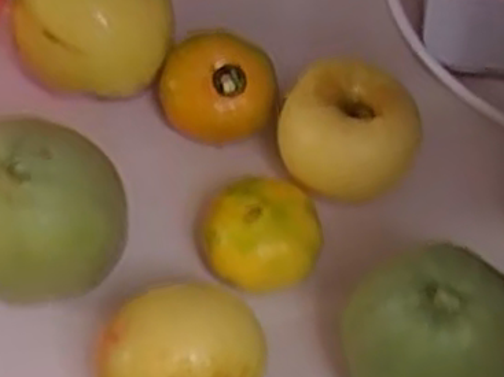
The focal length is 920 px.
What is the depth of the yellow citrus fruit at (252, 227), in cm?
46.7
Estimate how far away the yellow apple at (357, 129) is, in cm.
48.6
